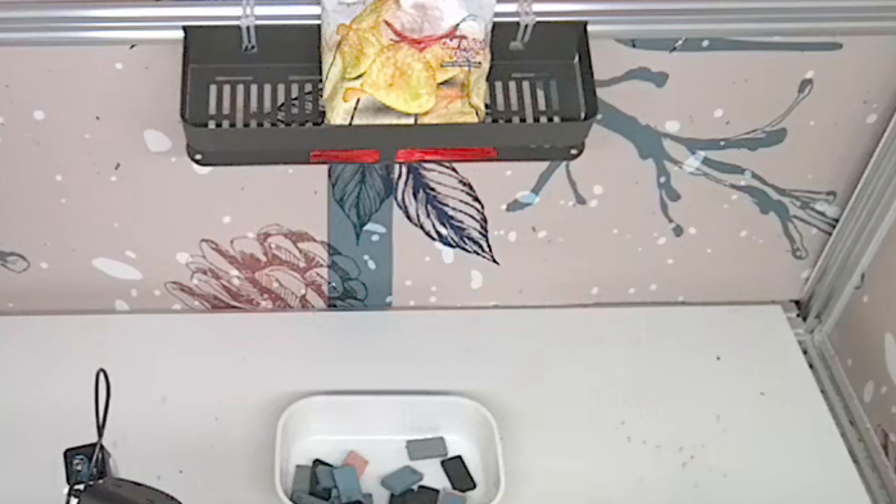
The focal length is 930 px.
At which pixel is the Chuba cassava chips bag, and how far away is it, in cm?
(408, 19), 86.7 cm
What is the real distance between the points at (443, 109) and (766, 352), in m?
0.597
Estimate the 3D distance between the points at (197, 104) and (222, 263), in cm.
30.6
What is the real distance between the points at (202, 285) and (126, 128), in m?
0.240
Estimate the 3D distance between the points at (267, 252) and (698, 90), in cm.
54.8
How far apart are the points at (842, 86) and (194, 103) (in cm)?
72.6
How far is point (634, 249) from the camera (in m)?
1.231
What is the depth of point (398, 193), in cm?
116.6
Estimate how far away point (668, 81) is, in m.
1.057
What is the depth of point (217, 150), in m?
0.935
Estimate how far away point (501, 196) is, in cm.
117.1
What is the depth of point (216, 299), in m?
1.262
